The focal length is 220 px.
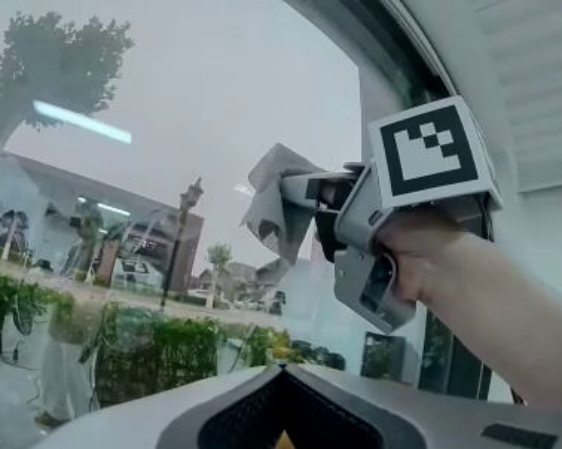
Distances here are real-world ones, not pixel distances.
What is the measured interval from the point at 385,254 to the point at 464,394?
95.2 cm

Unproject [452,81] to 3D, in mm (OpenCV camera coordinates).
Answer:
(1059, -933, 1104)

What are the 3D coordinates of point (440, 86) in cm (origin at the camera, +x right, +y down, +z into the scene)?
(95.4, -86.2, 110.7)

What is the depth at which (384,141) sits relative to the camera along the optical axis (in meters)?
0.134

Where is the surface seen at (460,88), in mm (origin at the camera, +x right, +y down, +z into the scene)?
(1117, -898, 1110)

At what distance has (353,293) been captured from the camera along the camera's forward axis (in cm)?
16.7

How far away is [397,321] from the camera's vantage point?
163mm

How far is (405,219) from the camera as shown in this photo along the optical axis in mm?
143

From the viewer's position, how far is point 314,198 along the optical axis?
0.204 m

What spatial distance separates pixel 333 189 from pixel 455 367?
93.7 centimetres

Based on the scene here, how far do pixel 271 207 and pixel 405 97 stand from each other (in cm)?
146.2

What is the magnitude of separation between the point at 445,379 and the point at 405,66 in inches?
64.73

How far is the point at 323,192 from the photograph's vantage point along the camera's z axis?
200 millimetres

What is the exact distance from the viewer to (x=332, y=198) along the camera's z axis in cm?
19.3

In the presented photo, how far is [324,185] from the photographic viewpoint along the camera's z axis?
198mm

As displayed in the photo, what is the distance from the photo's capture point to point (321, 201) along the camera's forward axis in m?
0.203
